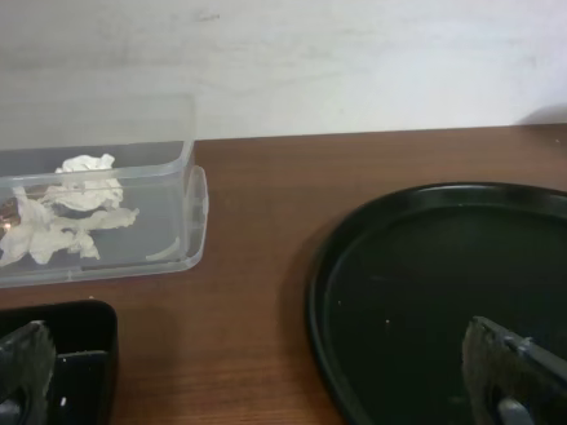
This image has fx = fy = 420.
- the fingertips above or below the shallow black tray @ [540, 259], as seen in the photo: below
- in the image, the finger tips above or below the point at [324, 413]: above
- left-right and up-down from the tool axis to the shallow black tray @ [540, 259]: right by 253 millimetres, down by 148 millimetres
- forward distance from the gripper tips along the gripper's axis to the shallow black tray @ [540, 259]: 245 millimetres
